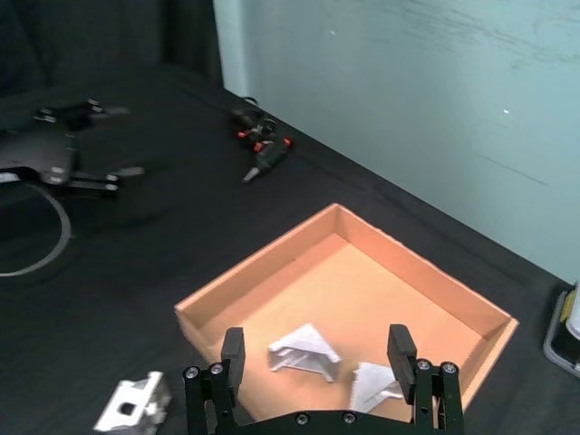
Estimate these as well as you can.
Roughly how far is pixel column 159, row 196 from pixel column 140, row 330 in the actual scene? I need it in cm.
Roughly 18.7 cm in a straight line.
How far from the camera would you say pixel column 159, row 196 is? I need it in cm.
Somewhere near 44.6 cm.
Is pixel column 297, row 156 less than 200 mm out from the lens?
no
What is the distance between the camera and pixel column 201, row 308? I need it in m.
The camera is 0.305 m from pixel column 201, row 308.
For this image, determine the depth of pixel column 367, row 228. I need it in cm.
37.5 cm, roughly.
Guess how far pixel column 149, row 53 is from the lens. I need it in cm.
Roughly 81.7 cm from the viewpoint.
